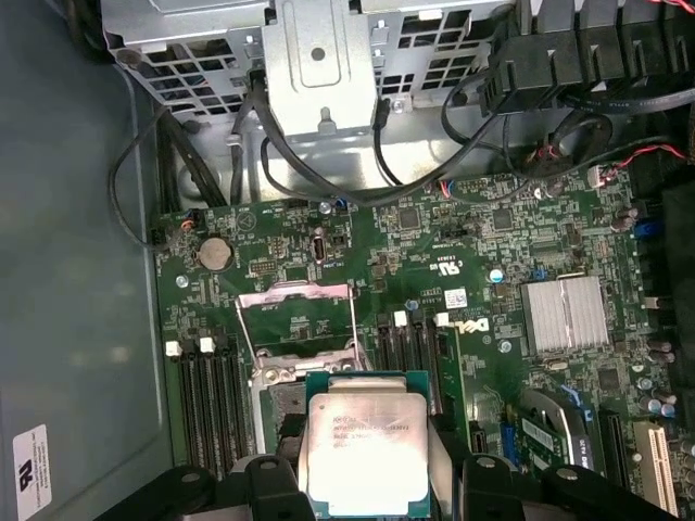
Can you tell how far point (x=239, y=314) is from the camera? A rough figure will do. 27 cm
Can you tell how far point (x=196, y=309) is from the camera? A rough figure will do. 27 cm
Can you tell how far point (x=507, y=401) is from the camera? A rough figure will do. 26 cm
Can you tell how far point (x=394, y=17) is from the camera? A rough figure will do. 20 cm
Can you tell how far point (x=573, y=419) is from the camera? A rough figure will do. 20 cm
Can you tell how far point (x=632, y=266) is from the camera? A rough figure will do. 27 cm
